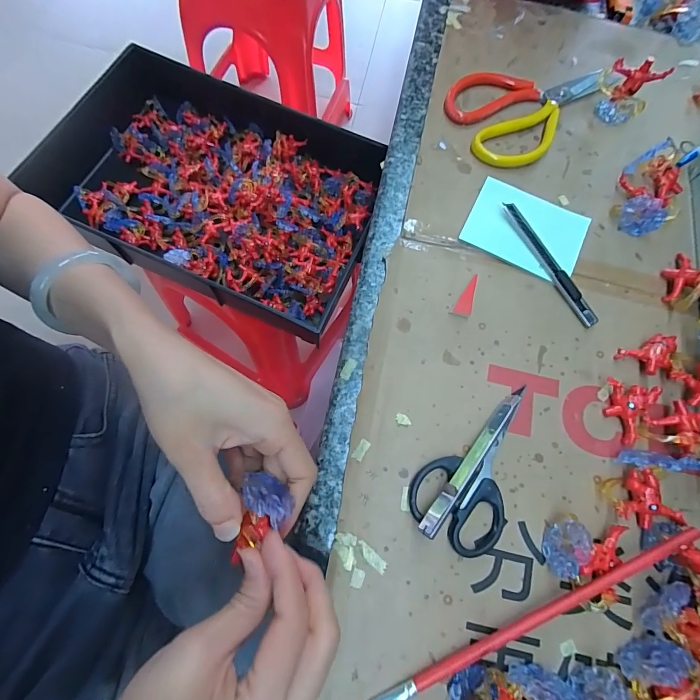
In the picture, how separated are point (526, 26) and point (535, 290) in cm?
32.9

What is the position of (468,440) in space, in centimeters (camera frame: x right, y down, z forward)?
(8.8, 6.7, 28.1)

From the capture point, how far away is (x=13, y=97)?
1696 millimetres

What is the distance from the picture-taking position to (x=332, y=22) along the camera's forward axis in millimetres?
1102

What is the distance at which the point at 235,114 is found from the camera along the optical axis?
2.083 ft

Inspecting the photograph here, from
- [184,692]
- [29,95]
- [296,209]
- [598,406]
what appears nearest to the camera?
[184,692]

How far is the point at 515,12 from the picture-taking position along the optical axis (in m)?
0.43

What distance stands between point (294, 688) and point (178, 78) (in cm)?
79.3

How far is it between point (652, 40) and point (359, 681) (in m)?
0.69

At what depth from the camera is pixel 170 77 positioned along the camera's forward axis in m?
0.62

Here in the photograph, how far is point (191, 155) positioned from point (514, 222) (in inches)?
21.31

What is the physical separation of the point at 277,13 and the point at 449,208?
0.86 meters

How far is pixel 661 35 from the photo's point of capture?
43.9 cm

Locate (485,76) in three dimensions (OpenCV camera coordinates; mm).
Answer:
(138, -278, 383)

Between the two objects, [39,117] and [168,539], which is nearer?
[168,539]

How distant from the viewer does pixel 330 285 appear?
535 mm

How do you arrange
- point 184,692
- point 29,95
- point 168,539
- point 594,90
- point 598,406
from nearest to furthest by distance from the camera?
point 184,692 → point 598,406 → point 168,539 → point 594,90 → point 29,95

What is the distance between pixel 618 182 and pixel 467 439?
295 mm

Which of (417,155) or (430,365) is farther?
(417,155)

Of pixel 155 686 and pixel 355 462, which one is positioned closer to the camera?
pixel 155 686

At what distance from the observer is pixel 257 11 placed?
0.86 metres

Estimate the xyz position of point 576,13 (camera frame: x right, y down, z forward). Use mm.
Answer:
(261, -387, 435)

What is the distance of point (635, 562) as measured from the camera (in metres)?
0.25
